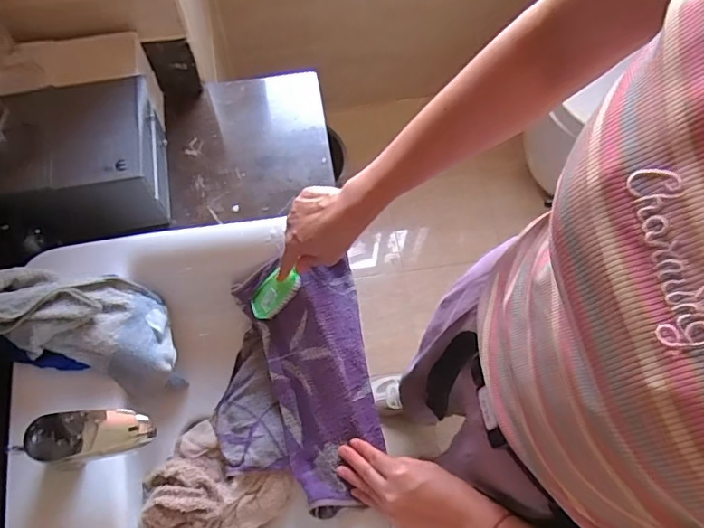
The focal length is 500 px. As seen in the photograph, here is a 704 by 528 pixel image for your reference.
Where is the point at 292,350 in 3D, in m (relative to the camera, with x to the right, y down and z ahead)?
(-0.078, 0.114, 0.638)

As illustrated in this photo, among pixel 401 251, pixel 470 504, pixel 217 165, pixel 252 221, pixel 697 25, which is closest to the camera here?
pixel 697 25

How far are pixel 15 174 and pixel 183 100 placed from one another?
314mm

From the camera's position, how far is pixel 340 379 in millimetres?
595

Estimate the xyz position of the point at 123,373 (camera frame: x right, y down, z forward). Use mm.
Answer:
(-278, 134, 580)

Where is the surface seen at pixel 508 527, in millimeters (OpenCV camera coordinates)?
(137, 234, 434)

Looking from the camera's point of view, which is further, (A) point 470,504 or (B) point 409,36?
(B) point 409,36

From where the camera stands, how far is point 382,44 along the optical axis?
1.396 meters

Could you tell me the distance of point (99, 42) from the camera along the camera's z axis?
740mm

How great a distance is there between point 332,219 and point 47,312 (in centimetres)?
34.0

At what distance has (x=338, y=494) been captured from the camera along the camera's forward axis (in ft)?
1.789

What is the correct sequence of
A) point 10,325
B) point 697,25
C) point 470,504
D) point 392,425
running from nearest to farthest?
point 697,25, point 470,504, point 10,325, point 392,425

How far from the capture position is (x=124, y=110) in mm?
686

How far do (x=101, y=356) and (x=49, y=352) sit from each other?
6.3 cm

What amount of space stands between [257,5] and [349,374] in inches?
39.57

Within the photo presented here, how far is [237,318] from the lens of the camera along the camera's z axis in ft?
2.387

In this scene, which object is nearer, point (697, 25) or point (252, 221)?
point (697, 25)

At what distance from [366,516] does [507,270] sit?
31.7 centimetres

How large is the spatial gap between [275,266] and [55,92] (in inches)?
15.15

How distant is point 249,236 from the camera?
675 mm

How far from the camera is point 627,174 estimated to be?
0.734ft

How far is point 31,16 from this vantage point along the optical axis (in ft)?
2.314
